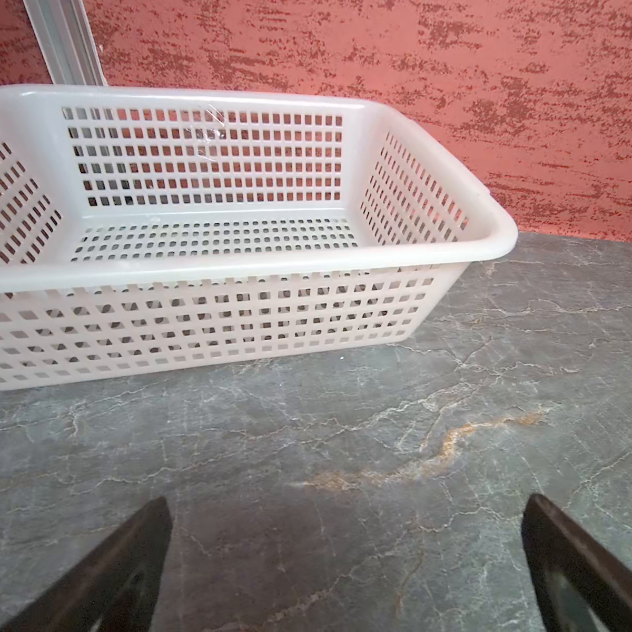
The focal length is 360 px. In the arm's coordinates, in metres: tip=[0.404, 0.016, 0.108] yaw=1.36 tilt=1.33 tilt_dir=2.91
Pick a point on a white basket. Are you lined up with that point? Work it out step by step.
White basket: at (80, 233)
Going straight down, the gripper lands at: (320, 616)
Error right in the image ≈ -0.236 m
Error up in the image ≈ 0.259 m
Image right, in the arm's axes = (cos(yaw), sin(yaw)) = (cos(1.36), sin(1.36)) = (0.209, 0.978)
Image up, in the arm's axes = (-sin(yaw), cos(yaw)) = (-0.978, 0.209)
Move = error right × image right + error up × image up = -0.236 × (0.209, 0.978) + 0.259 × (-0.978, 0.209) = (-0.303, -0.177) m
Target = tip + move = (0.404, 0.016) + (-0.303, -0.177) = (0.101, -0.161) m
Length of the move = √((-0.303)² + (-0.177)²) = 0.351 m
Lined up (within 0.02 m)? 0.351 ≥ 0.02, so no
